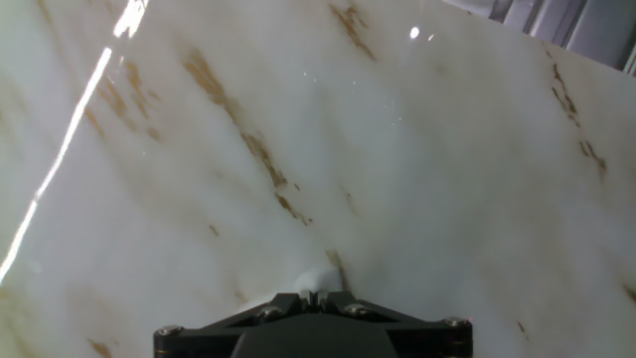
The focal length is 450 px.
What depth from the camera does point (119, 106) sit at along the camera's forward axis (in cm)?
28.4

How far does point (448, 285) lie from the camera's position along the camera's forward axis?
270 millimetres

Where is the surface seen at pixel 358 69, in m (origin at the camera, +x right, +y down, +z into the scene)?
(0.023, -0.065, 0.276)

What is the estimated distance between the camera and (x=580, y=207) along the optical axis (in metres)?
0.27

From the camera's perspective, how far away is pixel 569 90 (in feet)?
0.88

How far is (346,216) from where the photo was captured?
27.4 cm

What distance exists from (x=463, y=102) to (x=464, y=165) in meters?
0.04

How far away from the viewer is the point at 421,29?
0.28 metres

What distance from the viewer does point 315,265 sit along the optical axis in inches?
10.81

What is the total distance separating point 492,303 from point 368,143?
0.12m

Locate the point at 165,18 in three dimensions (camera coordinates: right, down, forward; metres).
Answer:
(-0.098, -0.098, 0.284)

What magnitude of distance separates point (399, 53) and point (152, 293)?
0.698 ft

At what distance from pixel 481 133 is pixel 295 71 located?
0.12 metres

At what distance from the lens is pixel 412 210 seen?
272 mm

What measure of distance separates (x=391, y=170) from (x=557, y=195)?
0.10 metres

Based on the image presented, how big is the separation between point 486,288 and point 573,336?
0.188ft

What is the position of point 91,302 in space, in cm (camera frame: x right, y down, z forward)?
(-14.3, 7.9, 28.1)

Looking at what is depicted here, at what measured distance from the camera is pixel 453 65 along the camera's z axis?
27.3 cm
